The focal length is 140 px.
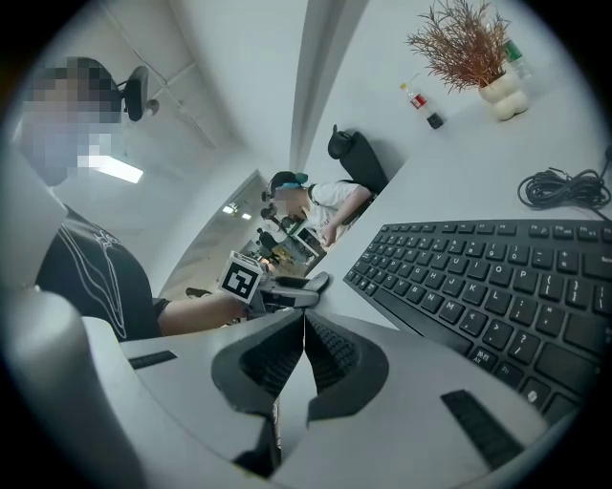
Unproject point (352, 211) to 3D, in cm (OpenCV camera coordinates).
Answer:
(22.3, -14.6, 69.2)

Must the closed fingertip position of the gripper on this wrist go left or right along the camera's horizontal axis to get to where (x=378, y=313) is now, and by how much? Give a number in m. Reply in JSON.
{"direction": "right", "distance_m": 0.089}

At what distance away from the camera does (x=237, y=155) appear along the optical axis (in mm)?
2429

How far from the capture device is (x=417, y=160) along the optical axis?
0.373 meters

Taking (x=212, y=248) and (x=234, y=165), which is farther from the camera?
(x=212, y=248)

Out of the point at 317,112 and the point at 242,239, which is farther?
the point at 242,239

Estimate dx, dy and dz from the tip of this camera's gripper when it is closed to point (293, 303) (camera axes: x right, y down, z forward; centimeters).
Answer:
(-2.0, 6.6, 15.7)

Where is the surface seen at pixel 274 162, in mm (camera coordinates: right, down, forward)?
(-528, -1274, 2163)

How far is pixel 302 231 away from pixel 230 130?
2.562 m

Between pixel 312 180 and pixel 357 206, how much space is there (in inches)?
63.11

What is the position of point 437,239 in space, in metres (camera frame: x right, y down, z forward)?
(0.138, -0.002, 0.123)

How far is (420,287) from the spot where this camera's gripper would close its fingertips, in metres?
0.111

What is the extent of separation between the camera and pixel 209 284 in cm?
378.3

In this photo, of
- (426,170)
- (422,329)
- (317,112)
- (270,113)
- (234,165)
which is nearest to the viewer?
(422,329)

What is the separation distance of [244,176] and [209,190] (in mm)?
729

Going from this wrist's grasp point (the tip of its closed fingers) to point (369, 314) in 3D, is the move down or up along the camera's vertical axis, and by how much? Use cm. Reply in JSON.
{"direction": "down", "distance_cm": 3.7}

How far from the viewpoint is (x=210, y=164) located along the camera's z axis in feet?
7.698

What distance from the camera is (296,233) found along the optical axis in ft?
10.335

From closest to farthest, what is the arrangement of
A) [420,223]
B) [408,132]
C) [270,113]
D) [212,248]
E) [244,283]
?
[420,223], [244,283], [408,132], [270,113], [212,248]

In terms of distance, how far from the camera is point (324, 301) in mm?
261

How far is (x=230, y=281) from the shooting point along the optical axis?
0.749ft

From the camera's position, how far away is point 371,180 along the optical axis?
904 mm

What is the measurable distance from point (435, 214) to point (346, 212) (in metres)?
0.538

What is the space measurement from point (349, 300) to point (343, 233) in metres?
0.616

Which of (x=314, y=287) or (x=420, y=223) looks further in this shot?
(x=314, y=287)

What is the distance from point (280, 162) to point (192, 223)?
80.42 inches

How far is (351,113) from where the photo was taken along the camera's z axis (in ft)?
2.343
